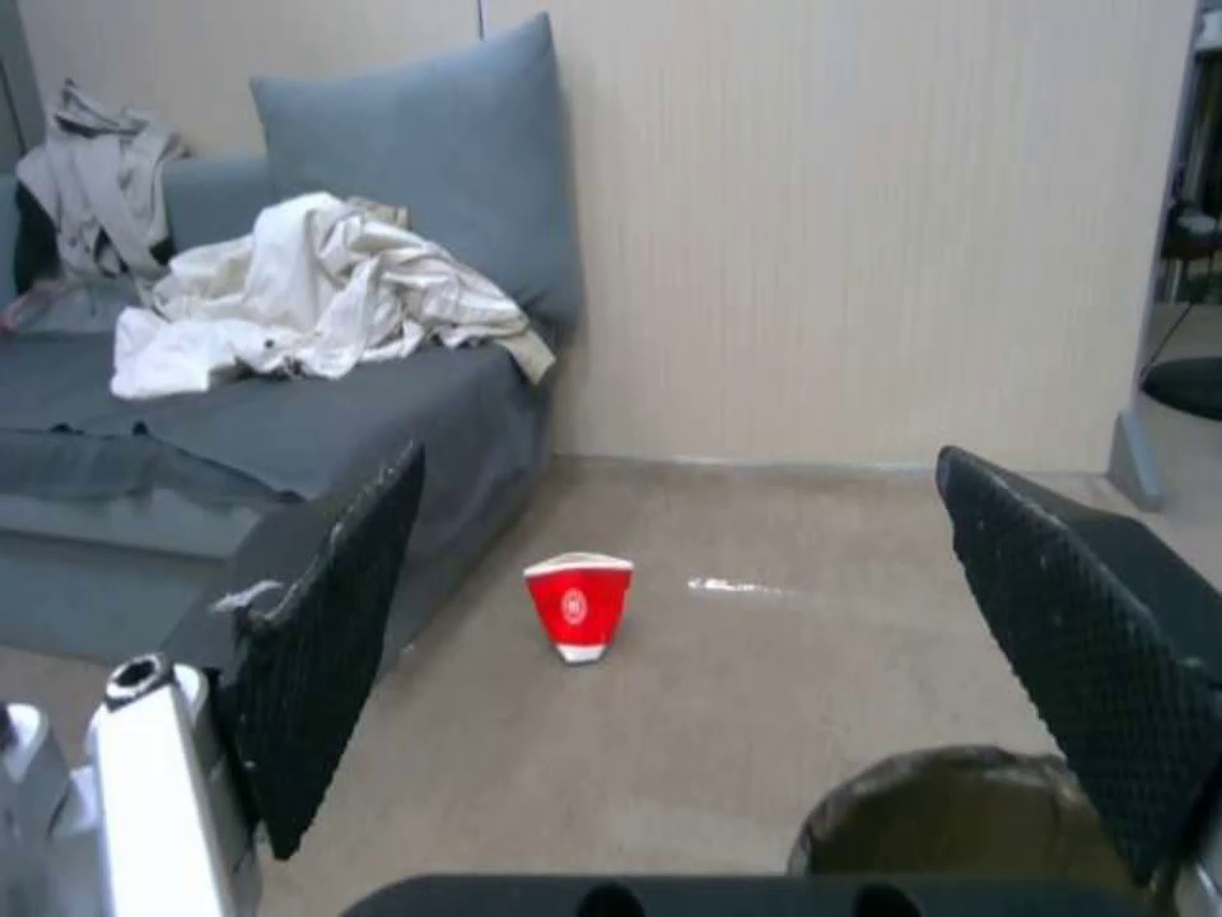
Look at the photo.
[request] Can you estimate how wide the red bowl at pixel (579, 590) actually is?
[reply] 125 millimeters
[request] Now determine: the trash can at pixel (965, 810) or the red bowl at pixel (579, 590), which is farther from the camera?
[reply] The red bowl
